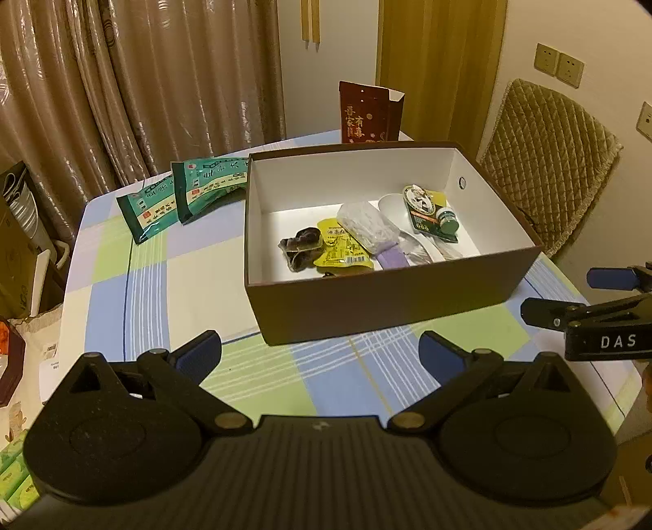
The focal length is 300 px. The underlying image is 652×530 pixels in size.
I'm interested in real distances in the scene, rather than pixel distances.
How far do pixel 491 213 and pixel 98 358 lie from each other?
45.8cm

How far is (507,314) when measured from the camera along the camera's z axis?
361 millimetres

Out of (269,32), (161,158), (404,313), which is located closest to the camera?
(404,313)

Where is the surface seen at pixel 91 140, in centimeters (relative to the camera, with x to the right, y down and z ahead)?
(-104.9, -54.4, 102.0)

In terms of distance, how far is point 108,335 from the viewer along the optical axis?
0.34 m

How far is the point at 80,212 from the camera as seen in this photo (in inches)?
47.55

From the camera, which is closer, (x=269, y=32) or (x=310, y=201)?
(x=310, y=201)

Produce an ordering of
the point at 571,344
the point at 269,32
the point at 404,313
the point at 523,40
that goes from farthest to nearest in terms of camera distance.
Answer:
1. the point at 269,32
2. the point at 523,40
3. the point at 404,313
4. the point at 571,344

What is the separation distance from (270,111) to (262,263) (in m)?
1.27

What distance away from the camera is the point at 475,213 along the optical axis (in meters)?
0.43

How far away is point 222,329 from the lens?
0.36 m

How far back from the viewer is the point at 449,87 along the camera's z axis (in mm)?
746

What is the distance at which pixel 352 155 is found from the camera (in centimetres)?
44.1

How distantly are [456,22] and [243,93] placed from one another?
101.4cm

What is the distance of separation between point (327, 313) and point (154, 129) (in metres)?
1.37

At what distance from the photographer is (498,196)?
1.202 feet

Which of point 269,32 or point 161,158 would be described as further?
point 161,158

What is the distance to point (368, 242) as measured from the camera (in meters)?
0.41

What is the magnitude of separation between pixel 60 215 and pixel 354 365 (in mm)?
1656

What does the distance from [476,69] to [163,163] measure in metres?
1.42

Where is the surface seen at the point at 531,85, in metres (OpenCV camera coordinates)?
(0.636, -0.525, 0.634)

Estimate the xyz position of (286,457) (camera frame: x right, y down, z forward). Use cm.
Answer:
(-0.7, 3.7, 4.8)
